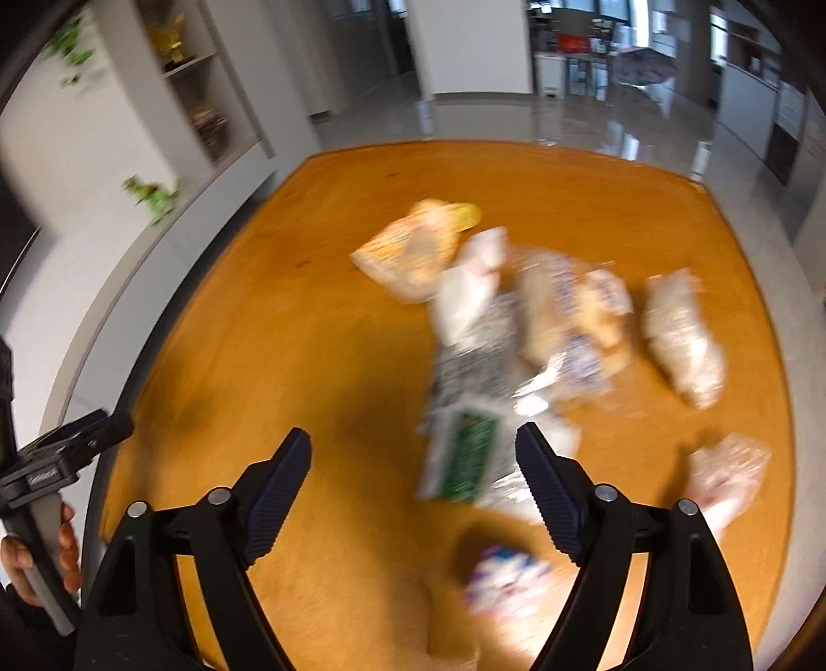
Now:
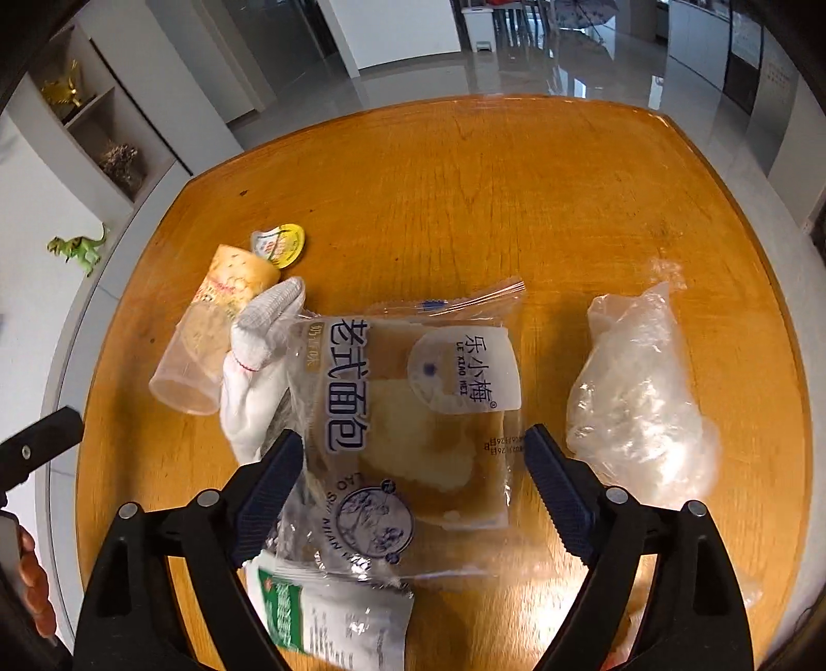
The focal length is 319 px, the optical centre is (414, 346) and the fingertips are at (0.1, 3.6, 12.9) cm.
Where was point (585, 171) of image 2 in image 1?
[625, 218]
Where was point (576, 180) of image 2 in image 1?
[616, 225]
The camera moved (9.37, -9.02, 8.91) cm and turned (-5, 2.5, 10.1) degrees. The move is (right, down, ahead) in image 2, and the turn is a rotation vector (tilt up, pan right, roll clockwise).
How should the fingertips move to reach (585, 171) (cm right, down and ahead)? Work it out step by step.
Match in image 1: (625, 218)
Lens distortion: too large to triangulate
Depth ≈ 19.7 cm
Right of the camera ≈ 13.6 cm
Down from the camera ≈ -13.9 cm
From the fingertips = (right, down, depth) - fingertips = (13.6, -13.9, 19.7) - (0.1, 3.6, 12.9) = (13.5, -17.5, 6.8) cm
Would closing now pinch that exact spot? no
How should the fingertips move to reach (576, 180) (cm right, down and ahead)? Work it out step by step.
Match in image 1: (616, 225)
Lens distortion: too large to triangulate
Depth ≈ 19.4 cm
Right of the camera ≈ 12.3 cm
Down from the camera ≈ -12.5 cm
From the fingertips = (right, down, depth) - fingertips = (12.3, -12.5, 19.4) - (0.1, 3.6, 12.9) = (12.2, -16.1, 6.5) cm
Would closing now pinch that exact spot? no
